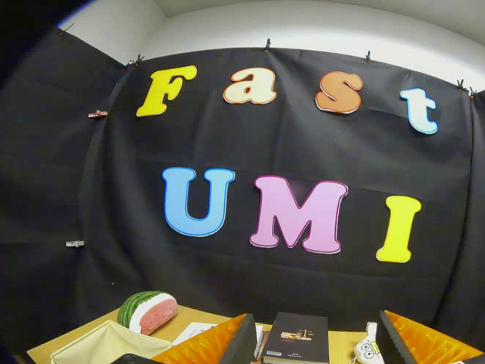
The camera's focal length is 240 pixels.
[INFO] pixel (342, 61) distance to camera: 0.968m.
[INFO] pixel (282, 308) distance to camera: 0.880m.
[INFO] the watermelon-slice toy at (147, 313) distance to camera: 0.638m.
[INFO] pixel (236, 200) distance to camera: 1.004m.
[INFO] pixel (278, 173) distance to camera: 0.970m.
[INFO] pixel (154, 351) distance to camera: 0.390m.
